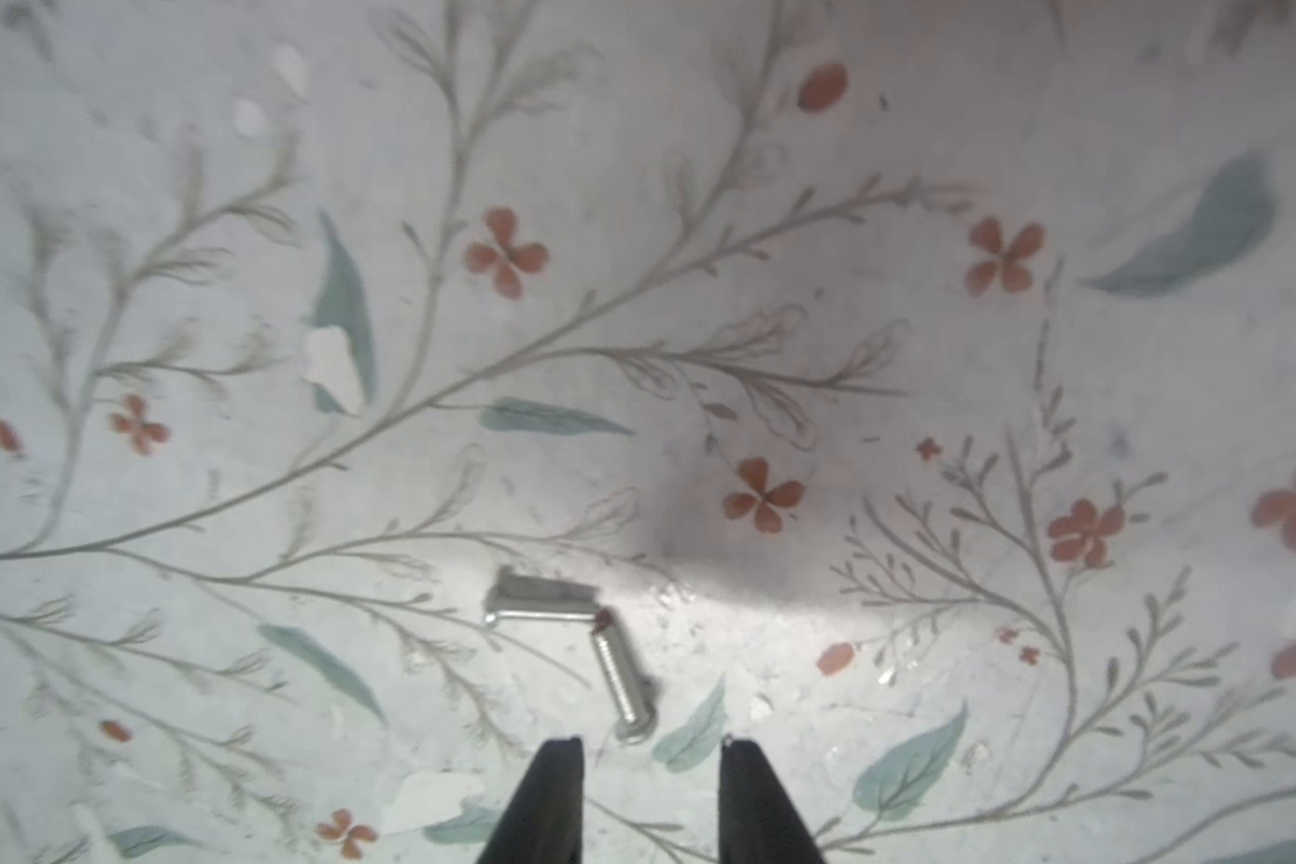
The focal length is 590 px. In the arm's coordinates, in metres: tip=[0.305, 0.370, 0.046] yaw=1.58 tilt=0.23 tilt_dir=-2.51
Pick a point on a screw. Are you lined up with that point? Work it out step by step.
Screw: pixel (628, 690)
Spot straight below the gripper: (671, 649)
Gap right in the image ≈ -0.009 m
Gap up in the image ≈ -0.010 m
Image right, in the arm's axes = (cos(yaw), sin(yaw)) = (cos(1.58), sin(1.58)) = (-0.009, 1.000)
Image up, in the arm's axes = (-sin(yaw), cos(yaw)) = (-1.000, -0.009)
Move = gap right × image right + gap up × image up = -0.009 × (-0.009, 1.000) + (-0.010) × (-1.000, -0.009) = (0.010, -0.009) m
Target = tip + move = (0.305, 0.370) + (0.010, -0.009) = (0.315, 0.361) m
Distance to move = √(0.010² + (-0.009)²) = 0.013 m
Lined up (within 0.02 m)? 0.013 < 0.02, so yes
